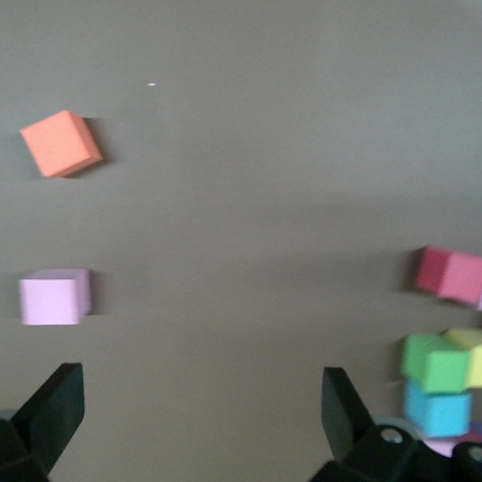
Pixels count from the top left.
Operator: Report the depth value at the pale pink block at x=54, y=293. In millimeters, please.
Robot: Close to 505 millimeters.
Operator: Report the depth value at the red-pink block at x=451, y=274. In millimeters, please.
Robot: Close to 541 millimeters.
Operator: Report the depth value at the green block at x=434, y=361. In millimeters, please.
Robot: Close to 562 millimeters.
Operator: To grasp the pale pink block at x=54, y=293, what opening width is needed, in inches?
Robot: Close to 3.4 inches.
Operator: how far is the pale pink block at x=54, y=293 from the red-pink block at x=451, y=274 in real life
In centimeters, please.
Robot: 51.6 centimeters or so.
